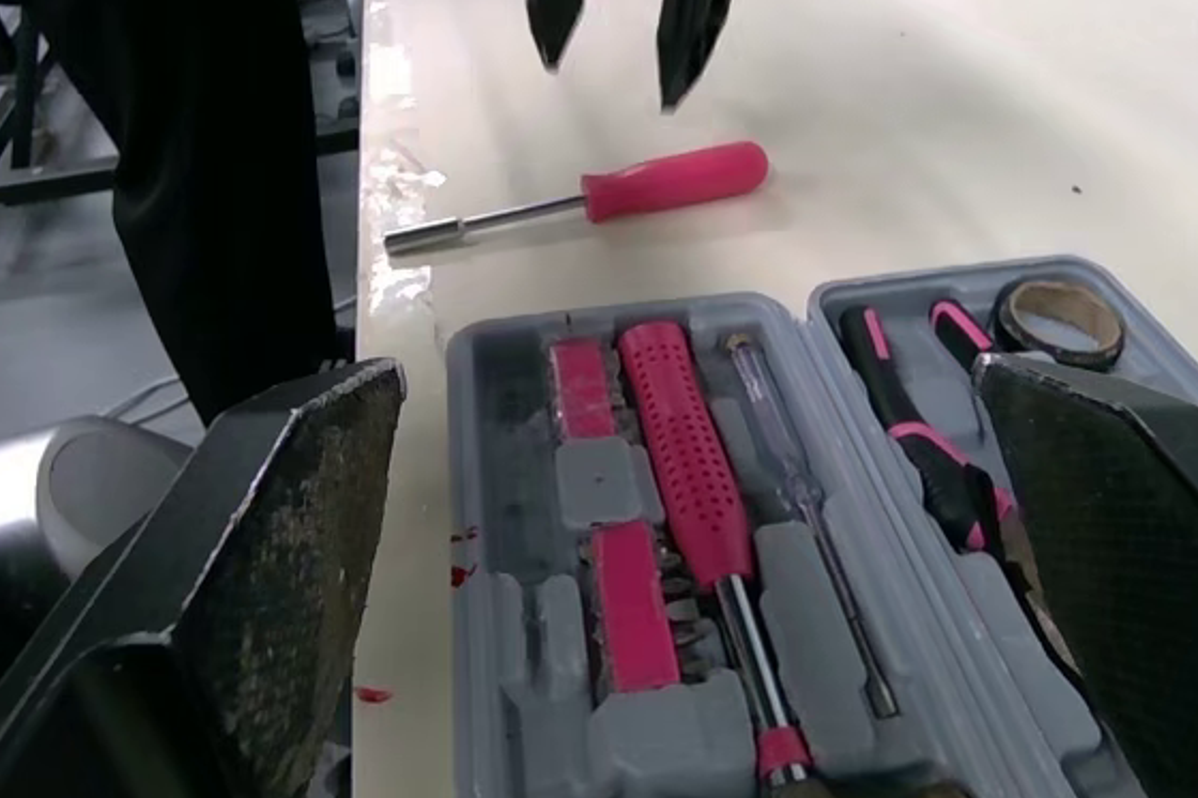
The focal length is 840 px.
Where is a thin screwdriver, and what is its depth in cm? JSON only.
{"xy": [722, 172], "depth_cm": 37.0}
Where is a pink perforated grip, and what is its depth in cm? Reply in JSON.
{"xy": [707, 516], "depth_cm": 23.2}
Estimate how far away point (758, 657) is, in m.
0.203
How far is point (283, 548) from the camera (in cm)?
6.6
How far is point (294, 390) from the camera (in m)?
0.079
